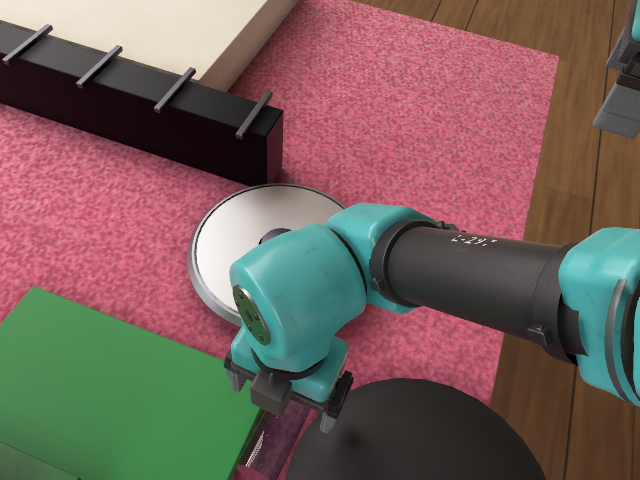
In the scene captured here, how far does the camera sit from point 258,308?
1.317ft

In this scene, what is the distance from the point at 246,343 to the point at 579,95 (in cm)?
213.5

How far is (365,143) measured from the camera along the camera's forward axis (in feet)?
3.019

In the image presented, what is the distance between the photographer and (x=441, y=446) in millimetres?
581

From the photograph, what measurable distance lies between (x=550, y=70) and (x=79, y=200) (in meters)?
0.860

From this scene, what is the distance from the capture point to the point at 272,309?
390 millimetres

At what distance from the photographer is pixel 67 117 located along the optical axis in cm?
88.0

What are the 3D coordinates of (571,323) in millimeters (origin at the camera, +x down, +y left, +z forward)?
(39, -118, 268)

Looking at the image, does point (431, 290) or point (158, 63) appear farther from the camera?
point (158, 63)

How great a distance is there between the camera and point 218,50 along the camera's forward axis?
91.2 cm

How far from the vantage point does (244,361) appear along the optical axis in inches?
19.98

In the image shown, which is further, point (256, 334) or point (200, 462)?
point (200, 462)

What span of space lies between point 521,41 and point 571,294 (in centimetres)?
245.0

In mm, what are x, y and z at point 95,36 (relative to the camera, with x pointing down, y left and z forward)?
(-324, 357, 912)

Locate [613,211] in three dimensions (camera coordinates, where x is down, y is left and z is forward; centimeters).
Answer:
(-9.3, -95.3, 186.1)

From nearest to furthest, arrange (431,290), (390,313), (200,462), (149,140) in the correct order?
(431,290) → (200,462) → (390,313) → (149,140)

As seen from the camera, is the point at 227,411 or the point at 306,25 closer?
the point at 227,411

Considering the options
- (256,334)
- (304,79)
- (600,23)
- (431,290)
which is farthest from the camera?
(600,23)

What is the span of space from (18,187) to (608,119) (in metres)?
0.751

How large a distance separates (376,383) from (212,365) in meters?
0.187

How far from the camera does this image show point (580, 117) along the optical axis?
2146mm

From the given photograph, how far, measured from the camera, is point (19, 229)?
770mm

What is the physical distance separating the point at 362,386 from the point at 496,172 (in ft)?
1.433
